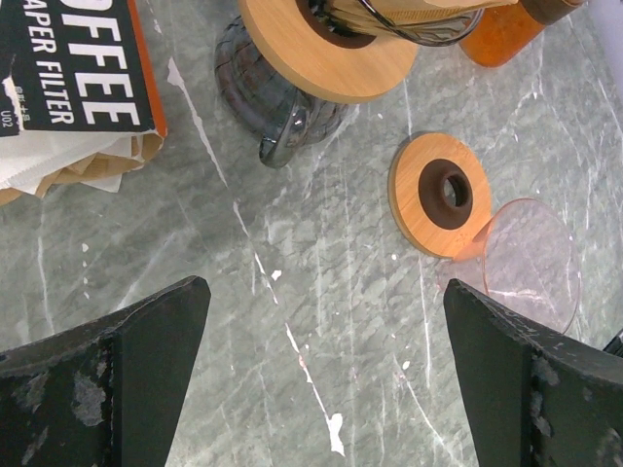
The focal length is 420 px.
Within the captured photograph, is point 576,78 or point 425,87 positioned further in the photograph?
point 576,78

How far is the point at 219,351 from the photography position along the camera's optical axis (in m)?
0.299

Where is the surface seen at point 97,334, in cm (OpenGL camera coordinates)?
(-4.6, -2.2, -9.3)

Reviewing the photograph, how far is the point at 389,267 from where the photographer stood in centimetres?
36.9

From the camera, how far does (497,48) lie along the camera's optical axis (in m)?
0.430

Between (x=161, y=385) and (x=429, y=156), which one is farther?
(x=429, y=156)

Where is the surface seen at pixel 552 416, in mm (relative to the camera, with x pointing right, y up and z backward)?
(42, -32, -70)

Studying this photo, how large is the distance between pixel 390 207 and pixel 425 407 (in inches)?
7.10

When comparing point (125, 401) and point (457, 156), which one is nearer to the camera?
point (125, 401)

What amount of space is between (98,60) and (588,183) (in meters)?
0.551

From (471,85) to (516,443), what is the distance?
43.7 centimetres

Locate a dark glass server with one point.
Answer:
(261, 88)

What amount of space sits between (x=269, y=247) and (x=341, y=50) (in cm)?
15.1

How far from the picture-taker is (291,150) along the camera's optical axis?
0.272m

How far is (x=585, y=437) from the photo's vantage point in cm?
6.1

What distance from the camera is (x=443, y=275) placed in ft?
1.290

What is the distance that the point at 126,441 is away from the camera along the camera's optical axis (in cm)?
9.7

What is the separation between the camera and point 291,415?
1.030 feet
